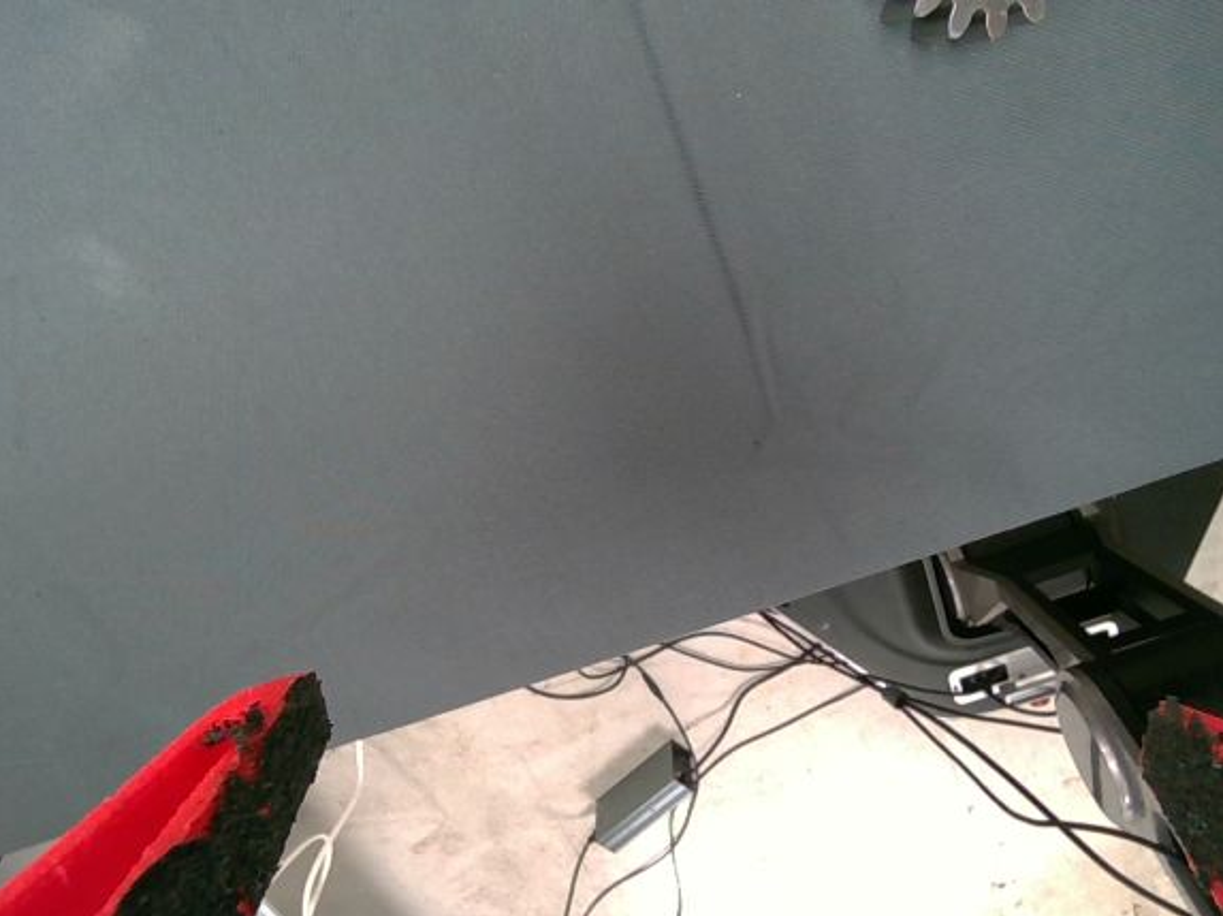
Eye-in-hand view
**Tell me the distance from the viewpoint to the small grey box. (Unit: meters)**
1.51

**Measure the width of the small grey box from the image. (Unit: meters)**
0.10

**How long is the small grey box physically in meters?**
0.25

